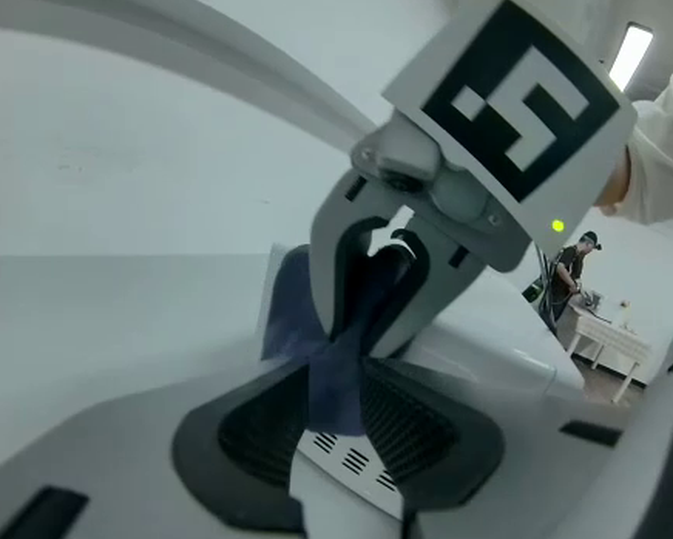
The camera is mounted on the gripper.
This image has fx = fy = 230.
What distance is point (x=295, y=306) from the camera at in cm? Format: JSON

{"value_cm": 16.1}

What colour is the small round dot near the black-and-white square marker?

Bright yellow-green

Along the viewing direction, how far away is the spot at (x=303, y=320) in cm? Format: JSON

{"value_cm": 15.7}

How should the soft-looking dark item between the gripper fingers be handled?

Keep a gentle but firm grip on it so it doesn't slip out or get pulled out of shape.

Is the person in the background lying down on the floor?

No, they're upright.

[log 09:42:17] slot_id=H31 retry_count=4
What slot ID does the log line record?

The log line records slot ID H31.

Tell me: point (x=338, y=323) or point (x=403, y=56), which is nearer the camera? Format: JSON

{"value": "point (x=338, y=323)"}

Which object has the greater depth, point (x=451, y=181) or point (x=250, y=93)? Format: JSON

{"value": "point (x=250, y=93)"}

